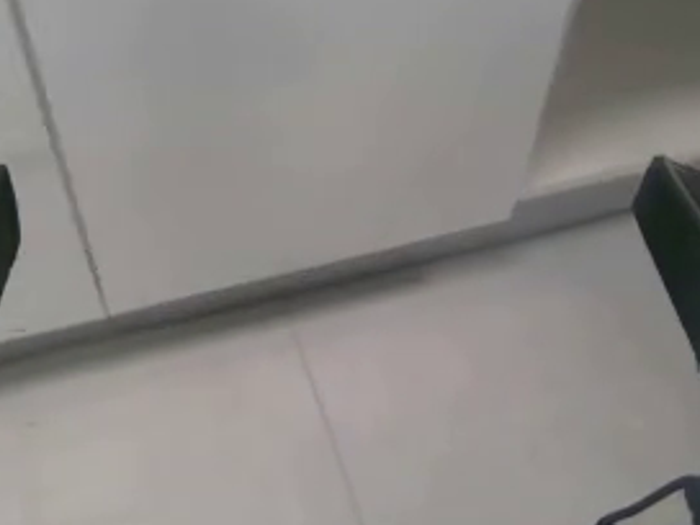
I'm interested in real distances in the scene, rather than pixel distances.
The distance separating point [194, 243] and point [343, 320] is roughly 0.225 metres.
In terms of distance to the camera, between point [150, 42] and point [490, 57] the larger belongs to point [490, 57].
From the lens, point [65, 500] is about 0.737 metres away.
